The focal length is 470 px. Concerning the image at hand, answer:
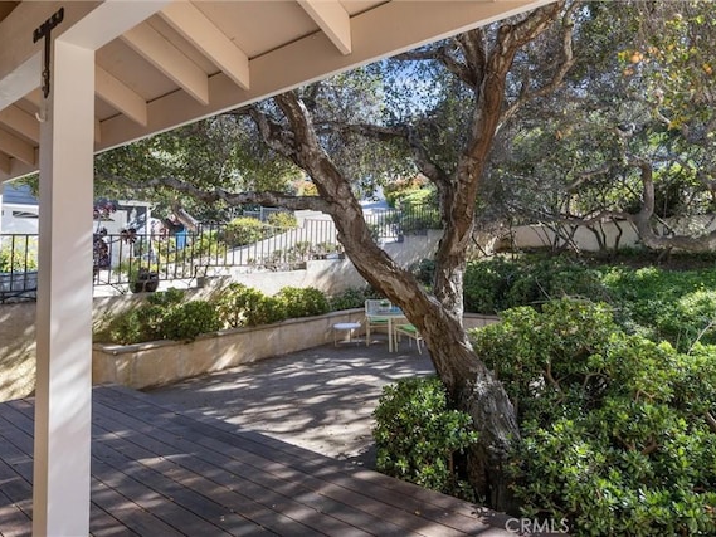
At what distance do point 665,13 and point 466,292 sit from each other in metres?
6.38

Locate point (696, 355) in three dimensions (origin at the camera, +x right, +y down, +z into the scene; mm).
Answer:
(2676, 686, 3677)

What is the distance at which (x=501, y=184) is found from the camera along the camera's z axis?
9.26m

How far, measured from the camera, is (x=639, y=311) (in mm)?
7380

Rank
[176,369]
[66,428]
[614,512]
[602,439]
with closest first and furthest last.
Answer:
[66,428] → [614,512] → [602,439] → [176,369]

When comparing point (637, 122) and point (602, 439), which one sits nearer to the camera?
point (602, 439)

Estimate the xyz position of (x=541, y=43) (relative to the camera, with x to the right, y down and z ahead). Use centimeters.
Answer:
(236, -289, 600)

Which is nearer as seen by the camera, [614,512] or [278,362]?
[614,512]

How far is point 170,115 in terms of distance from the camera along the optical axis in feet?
10.2

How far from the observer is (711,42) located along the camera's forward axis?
12.2ft

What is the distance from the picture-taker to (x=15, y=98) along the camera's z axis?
233 centimetres

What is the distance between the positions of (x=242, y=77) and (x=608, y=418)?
314 centimetres

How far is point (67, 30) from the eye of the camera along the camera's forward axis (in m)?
1.66

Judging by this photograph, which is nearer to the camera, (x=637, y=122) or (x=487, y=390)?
(x=487, y=390)

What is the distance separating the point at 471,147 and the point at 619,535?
124 inches

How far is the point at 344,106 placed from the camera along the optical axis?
6941 millimetres

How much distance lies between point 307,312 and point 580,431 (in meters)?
6.06

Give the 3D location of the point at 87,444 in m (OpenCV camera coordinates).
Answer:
(-1.03, 0.67, 1.80)

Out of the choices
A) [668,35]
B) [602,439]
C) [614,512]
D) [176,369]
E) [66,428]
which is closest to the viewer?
[66,428]

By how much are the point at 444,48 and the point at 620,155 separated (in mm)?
4116

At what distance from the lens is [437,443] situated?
328 centimetres

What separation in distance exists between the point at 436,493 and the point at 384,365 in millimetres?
4575

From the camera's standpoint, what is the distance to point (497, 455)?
3316mm
